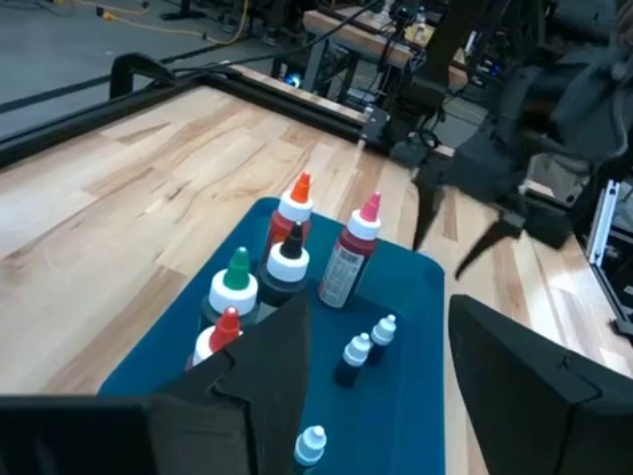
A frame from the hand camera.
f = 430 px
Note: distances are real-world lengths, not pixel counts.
The distance separating point (x=508, y=111) and point (x=612, y=252) is roughly 23 inches.
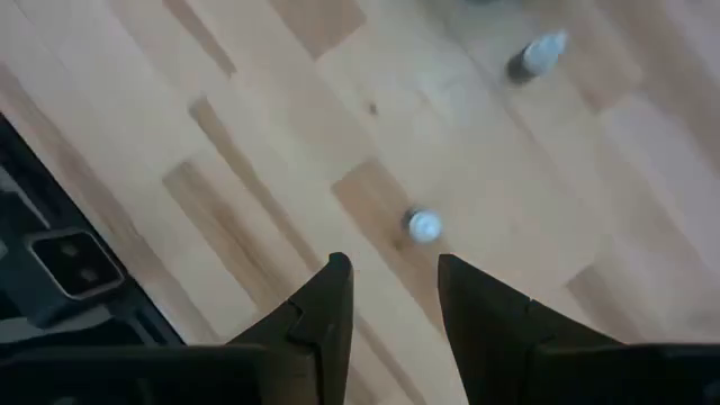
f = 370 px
The distance separating point (x=626, y=315) and point (x=677, y=44) is roughly 8 inches.
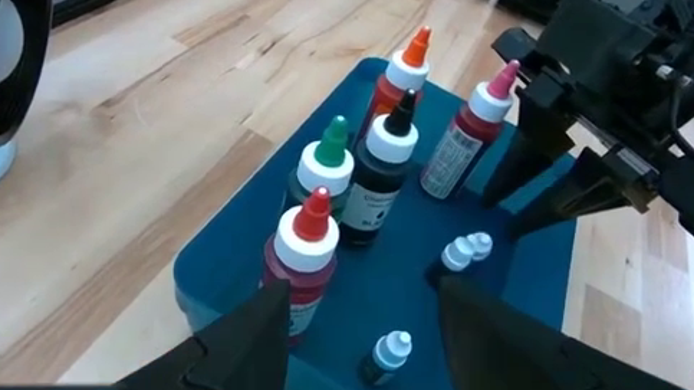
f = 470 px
The distance separating point (x=522, y=350) and point (x=595, y=101) is roughly 10 inches.
